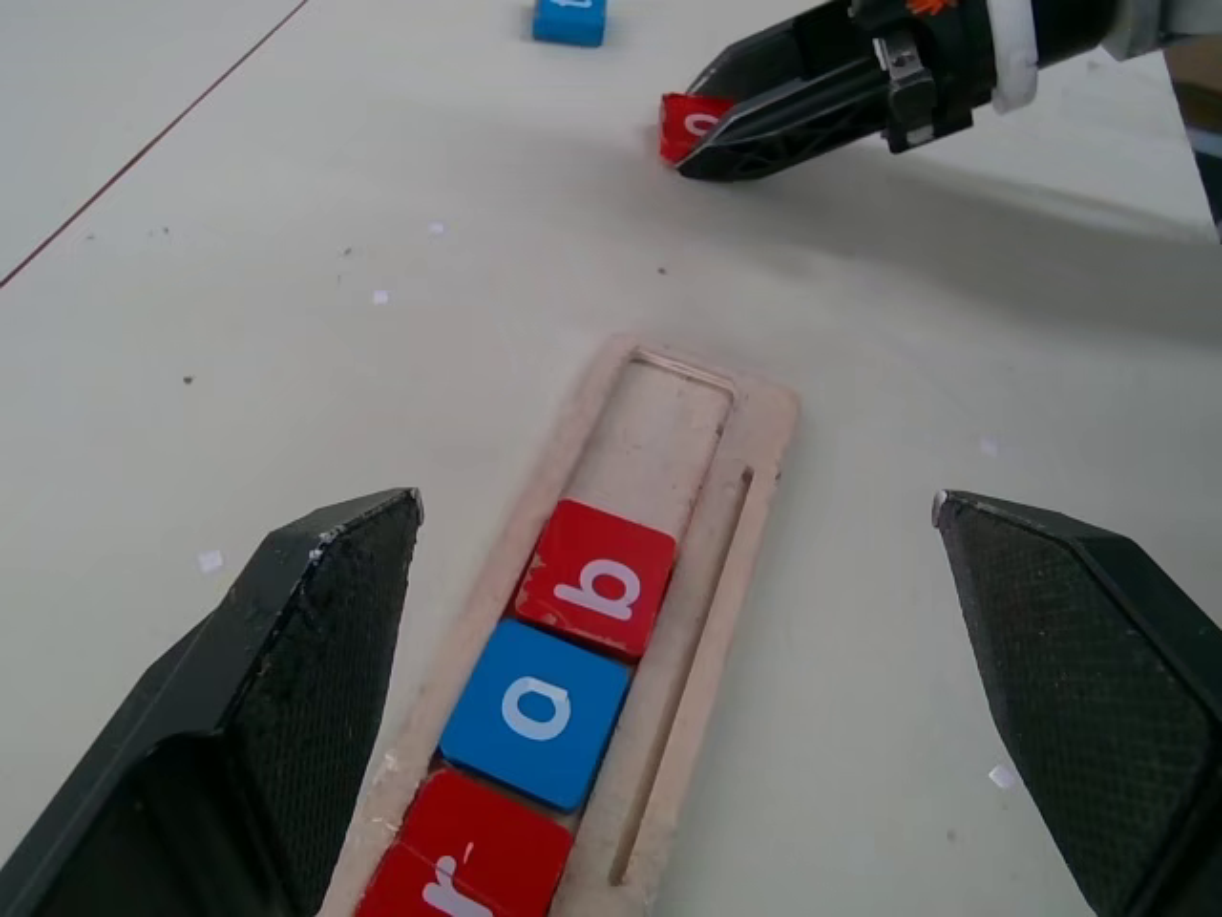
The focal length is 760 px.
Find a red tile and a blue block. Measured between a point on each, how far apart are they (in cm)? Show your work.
Red tile: pixel (596, 577), depth ≈ 17.5 cm
Blue block: pixel (531, 721), depth ≈ 15.6 cm
Gap in the image plane ≈ 3.0 cm
Depth gap = 17.5 − 15.6 = 1.9 cm
Straight-line distance = √(gap in the image plane² + depth gap²) = √(3.0² + 1.9²) = 3.6 cm
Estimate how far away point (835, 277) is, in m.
0.254
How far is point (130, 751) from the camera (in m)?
0.055
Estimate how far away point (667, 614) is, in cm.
17.7
